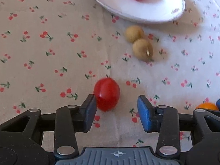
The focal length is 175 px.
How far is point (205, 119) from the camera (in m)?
0.09
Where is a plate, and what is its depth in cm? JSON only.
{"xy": [156, 11], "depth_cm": 30.2}
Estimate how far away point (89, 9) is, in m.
0.27
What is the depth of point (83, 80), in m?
0.20
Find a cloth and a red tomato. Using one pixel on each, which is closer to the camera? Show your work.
Cloth: at (25, 13), depth ≈ 23.4 cm
Red tomato: at (106, 94), depth ≈ 17.5 cm
Depths: 17.5 < 23.4
Answer: red tomato
